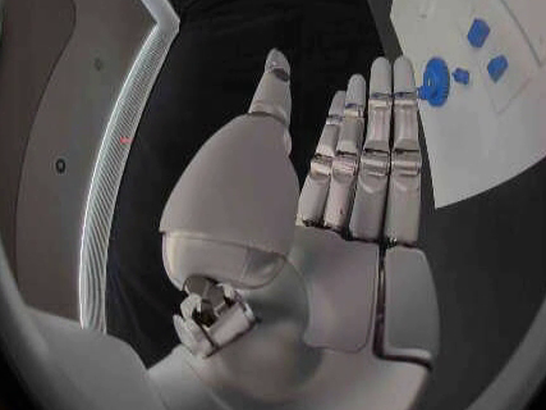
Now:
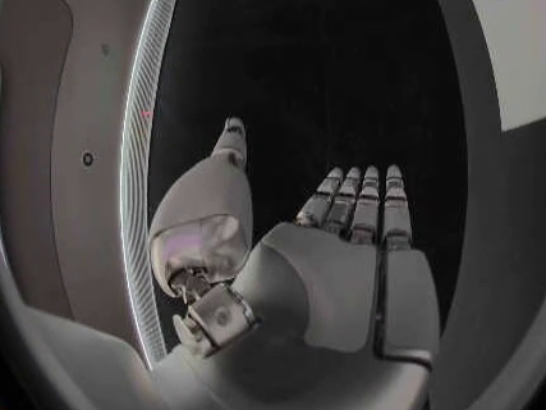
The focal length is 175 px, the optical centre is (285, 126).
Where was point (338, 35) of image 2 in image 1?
[314, 115]
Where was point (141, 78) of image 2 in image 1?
[126, 104]
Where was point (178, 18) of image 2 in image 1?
[172, 59]
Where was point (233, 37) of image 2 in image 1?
[220, 96]
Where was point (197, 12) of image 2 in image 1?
[191, 60]
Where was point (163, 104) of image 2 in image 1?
[142, 137]
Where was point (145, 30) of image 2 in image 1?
[139, 59]
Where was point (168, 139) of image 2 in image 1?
[142, 173]
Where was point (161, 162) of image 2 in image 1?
[132, 194]
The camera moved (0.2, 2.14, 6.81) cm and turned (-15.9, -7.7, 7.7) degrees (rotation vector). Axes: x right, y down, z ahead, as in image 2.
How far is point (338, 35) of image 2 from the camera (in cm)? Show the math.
In image 1: (314, 115)
Lens distortion: too large to triangulate
Estimated depth ≈ 65.4 cm
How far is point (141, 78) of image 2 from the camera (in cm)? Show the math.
In image 1: (126, 104)
Lens distortion: too large to triangulate
Estimated depth ≈ 119.4 cm
